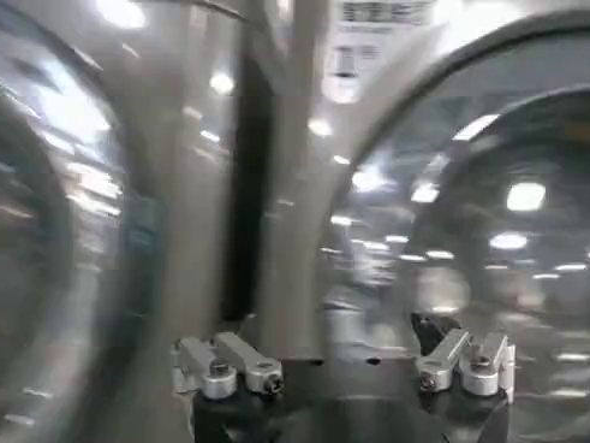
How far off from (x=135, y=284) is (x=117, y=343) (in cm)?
7.1

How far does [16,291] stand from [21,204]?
0.325ft

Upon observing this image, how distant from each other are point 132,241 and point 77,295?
0.086m

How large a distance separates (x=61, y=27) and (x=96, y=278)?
272 millimetres

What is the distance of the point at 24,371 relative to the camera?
1.515 feet

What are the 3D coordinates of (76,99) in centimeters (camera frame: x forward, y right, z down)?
(45.4, -24.0, -13.4)

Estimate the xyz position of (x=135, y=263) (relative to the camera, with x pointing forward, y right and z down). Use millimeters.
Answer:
(474, -185, 48)

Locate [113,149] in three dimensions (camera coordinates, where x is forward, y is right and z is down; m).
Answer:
(0.466, -0.205, -0.081)

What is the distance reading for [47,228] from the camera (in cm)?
46.7

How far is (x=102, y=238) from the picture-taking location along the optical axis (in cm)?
46.8

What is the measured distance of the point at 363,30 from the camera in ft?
1.402

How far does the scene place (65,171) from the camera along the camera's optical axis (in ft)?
1.515

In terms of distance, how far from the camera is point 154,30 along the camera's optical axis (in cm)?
45.6

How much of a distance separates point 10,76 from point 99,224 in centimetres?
18.0

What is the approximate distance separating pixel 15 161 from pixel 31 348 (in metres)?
0.210

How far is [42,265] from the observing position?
467 millimetres

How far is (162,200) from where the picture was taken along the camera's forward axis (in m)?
0.475

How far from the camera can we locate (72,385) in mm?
462
